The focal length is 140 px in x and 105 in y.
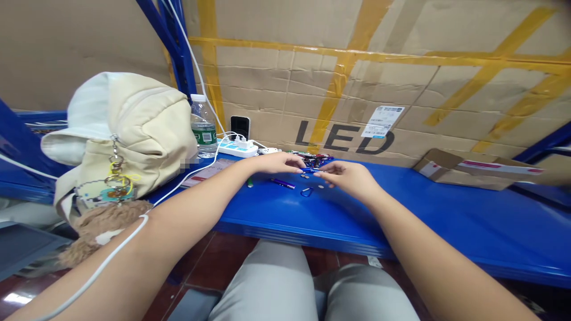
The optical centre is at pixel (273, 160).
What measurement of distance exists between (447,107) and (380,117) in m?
0.163

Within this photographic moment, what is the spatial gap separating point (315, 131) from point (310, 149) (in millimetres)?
92

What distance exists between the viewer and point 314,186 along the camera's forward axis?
35.3 cm

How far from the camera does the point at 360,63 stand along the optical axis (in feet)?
1.204

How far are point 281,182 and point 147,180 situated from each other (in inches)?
9.92

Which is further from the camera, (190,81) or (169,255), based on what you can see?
(190,81)

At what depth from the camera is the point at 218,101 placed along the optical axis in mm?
478

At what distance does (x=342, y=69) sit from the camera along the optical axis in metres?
0.376

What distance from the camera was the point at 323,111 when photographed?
0.459 meters

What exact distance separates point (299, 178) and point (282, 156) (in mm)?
114

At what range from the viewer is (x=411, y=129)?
455mm

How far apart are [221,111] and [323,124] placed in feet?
1.188

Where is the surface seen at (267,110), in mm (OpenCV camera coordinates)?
(-21, -226, 479)

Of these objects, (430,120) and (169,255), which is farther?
(430,120)

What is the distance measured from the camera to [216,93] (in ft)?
1.516

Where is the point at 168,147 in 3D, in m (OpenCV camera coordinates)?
(-0.145, -0.025, 0.193)

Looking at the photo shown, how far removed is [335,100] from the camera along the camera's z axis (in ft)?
1.418

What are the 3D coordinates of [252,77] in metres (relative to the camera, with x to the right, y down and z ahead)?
(-0.065, -0.330, 0.417)

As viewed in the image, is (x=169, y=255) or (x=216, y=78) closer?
(x=169, y=255)

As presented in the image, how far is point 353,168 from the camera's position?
0.860 ft

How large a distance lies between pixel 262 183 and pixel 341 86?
423 mm
